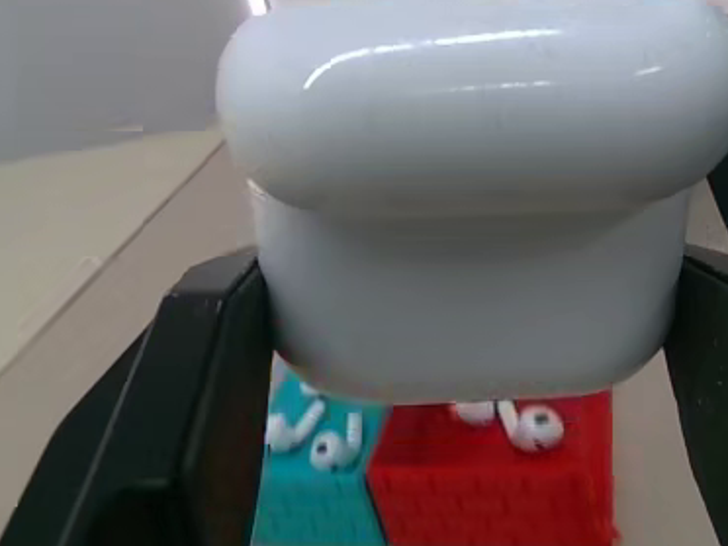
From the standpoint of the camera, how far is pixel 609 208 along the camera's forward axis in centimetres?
7.7

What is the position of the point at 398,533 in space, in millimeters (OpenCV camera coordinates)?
(11, 82, 248)

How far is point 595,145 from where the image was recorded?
0.068m

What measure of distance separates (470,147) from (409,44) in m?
0.011

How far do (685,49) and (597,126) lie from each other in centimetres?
1.0

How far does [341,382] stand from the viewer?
0.094m

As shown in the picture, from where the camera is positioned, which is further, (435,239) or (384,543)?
(384,543)

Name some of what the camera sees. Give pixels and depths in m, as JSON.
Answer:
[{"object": "white case", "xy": [482, 206], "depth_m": 0.074}]

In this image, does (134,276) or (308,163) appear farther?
(134,276)

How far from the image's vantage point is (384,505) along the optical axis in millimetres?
244

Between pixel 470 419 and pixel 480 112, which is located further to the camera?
pixel 470 419

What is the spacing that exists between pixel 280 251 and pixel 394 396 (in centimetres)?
2.4

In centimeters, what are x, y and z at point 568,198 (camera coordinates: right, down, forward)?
(2.0, -0.7, 7.3)

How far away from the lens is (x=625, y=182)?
0.071 metres

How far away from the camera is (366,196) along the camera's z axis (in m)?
0.073

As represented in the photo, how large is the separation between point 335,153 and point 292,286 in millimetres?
23

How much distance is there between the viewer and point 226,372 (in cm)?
7.4

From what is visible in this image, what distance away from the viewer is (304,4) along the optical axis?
7.4 centimetres
